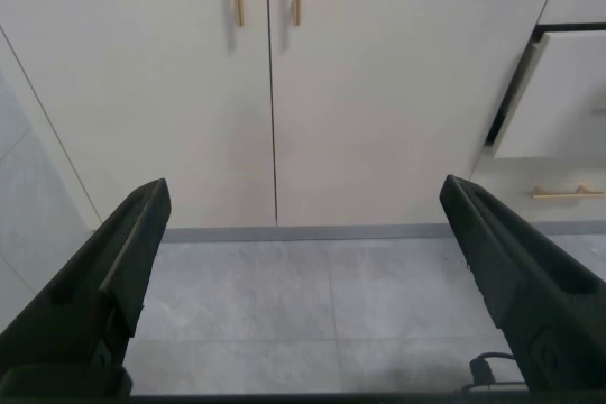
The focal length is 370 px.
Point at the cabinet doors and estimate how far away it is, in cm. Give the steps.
Pixel: (373, 101)
Edge pixels: (274, 112), (494, 112)
Span in the image = 494 - 274 = 220 px
Real span ≈ 39.2 cm
Distance = focal length * real span / span in the image = 370 * 39.2 / 220 = 65.9 cm
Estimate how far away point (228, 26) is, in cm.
54.1
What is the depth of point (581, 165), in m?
0.734
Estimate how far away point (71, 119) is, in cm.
65.5
